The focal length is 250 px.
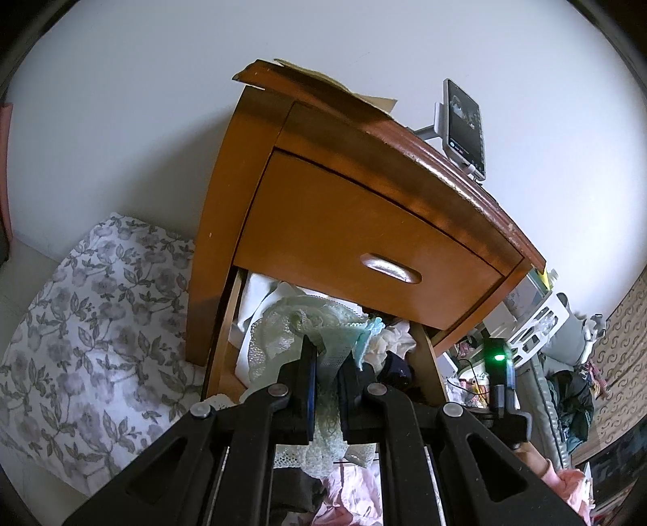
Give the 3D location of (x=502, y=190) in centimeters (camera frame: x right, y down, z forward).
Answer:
(57.2, -27.8, 60.2)

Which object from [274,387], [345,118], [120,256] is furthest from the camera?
[120,256]

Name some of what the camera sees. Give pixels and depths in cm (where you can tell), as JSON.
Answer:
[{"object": "pale green lace underwear", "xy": [291, 328]}, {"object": "mount", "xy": [438, 120], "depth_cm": 23.0}]

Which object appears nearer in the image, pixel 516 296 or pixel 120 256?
pixel 120 256

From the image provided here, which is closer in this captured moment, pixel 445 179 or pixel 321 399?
pixel 321 399

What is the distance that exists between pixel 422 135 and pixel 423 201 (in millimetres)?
103

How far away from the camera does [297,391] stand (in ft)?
0.262

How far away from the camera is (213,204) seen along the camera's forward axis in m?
0.226

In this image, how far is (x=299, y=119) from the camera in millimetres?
179

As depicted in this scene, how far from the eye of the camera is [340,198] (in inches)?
9.39

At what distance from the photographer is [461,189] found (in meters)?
0.202

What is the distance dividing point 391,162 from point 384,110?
0.223 ft

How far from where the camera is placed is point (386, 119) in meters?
0.163

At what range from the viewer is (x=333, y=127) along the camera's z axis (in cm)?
18.6

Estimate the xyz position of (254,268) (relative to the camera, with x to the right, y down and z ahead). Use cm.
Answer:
(-8.3, -1.1, 29.2)

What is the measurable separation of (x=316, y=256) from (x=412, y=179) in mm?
138

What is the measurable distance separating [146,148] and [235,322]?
56.3cm

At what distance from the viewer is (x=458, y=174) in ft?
0.647
